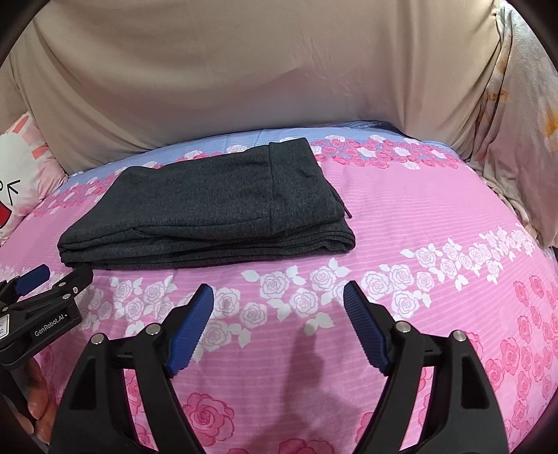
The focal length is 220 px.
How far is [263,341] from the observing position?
0.425 ft

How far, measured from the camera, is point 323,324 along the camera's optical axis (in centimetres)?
13.6

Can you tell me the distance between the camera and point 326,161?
324 mm

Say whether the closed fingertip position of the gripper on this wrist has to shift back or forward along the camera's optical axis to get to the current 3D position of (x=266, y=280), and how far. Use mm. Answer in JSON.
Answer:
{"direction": "forward", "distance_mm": 38}

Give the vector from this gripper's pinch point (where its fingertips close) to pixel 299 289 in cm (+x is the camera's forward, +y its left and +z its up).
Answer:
(3.1, -1.7, -1.1)

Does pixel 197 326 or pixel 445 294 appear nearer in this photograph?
pixel 197 326

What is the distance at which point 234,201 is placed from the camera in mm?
190

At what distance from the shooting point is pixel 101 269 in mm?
179

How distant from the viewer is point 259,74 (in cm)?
32.3

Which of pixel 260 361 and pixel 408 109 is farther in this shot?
pixel 408 109

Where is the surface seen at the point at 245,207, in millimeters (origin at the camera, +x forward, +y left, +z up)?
(175, 26, 17)

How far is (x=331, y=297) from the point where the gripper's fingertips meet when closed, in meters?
0.05

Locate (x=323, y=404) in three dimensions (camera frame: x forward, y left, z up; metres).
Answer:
(0.093, -0.028, -0.105)

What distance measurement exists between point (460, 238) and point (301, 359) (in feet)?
0.74

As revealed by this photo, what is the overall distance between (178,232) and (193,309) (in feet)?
0.28

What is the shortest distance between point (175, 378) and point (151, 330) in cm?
7.1

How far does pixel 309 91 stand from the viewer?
37.1 cm

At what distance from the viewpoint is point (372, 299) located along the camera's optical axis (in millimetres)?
147

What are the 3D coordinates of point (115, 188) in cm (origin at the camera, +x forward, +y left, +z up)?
(27.1, 26.1, 6.3)

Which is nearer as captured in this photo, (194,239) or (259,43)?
(194,239)

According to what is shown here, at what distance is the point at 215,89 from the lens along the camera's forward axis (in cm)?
33.9

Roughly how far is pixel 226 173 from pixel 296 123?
29.0 centimetres

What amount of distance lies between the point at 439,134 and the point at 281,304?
55.8cm

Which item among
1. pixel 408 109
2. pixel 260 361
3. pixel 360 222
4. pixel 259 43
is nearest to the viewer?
pixel 260 361

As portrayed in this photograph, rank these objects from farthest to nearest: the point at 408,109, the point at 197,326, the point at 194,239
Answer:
the point at 408,109 → the point at 194,239 → the point at 197,326

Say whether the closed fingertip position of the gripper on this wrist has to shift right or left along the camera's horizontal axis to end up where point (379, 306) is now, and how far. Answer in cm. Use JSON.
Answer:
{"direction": "right", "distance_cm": 4.7}

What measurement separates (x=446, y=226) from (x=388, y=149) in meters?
0.23
